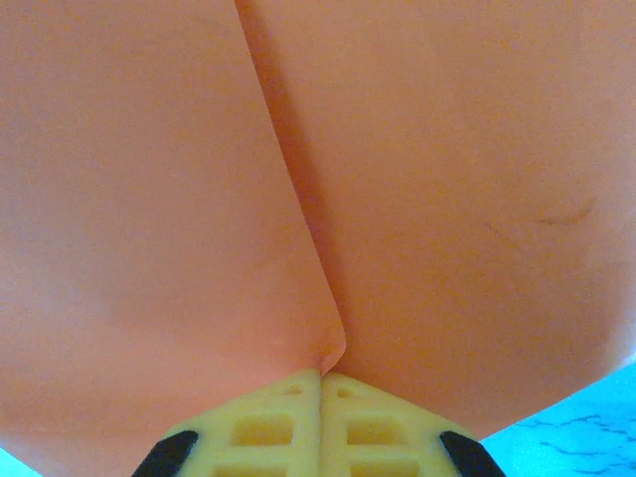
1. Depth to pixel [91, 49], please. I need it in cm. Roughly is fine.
8 centimetres.
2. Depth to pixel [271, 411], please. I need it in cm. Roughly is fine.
7 centimetres.
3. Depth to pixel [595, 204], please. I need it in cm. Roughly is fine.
8 centimetres.
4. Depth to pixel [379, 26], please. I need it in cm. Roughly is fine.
7 centimetres.
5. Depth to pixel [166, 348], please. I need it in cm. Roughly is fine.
11 centimetres.
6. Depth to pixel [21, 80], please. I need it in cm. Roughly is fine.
9 centimetres.
